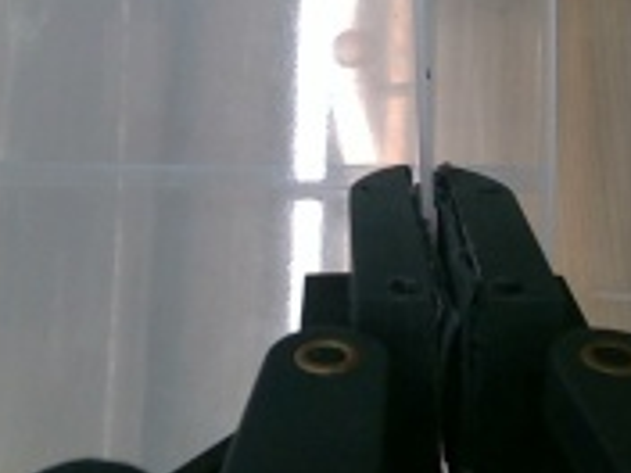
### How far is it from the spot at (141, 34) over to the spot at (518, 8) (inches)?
5.2

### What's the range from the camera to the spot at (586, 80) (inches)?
10.4

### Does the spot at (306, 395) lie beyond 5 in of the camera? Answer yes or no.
no

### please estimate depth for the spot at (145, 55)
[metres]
0.223

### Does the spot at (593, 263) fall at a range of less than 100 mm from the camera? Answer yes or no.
no

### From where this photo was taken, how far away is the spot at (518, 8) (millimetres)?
270

